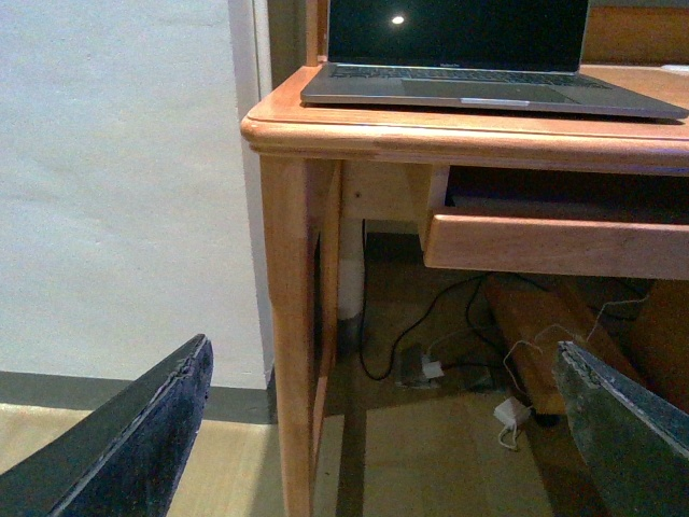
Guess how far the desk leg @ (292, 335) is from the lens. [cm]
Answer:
42.4 cm
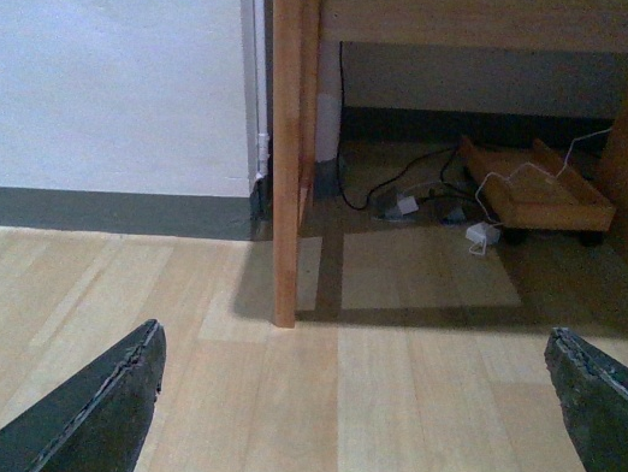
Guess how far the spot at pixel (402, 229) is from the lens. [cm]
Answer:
115.4 cm
